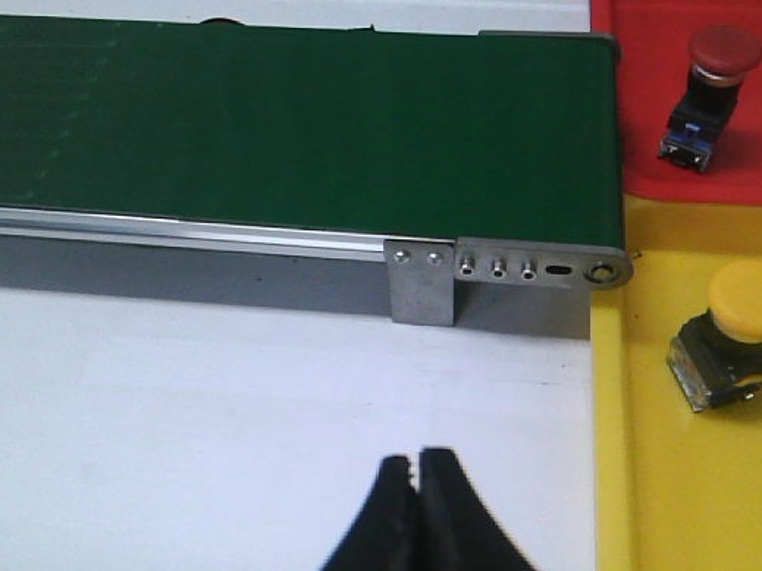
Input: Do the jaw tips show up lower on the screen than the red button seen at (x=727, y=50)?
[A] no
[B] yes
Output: B
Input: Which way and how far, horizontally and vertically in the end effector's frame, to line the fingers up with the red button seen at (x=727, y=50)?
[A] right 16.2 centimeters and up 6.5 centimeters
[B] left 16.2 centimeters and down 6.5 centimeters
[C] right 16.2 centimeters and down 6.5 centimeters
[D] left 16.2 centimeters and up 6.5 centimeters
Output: A
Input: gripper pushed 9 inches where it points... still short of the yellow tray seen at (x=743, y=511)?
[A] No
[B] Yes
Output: A
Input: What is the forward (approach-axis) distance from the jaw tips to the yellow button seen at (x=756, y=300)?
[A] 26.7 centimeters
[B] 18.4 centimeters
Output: B
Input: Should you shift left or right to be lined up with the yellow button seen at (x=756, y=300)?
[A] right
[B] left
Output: A
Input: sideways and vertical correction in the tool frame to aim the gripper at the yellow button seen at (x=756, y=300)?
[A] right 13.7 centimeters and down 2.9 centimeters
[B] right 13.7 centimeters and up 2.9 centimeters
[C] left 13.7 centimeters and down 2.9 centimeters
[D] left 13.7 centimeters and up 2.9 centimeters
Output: A
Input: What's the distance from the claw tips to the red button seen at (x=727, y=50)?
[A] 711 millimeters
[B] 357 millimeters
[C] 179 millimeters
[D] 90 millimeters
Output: B
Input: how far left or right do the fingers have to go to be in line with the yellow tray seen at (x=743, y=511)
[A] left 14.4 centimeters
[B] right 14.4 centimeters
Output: B
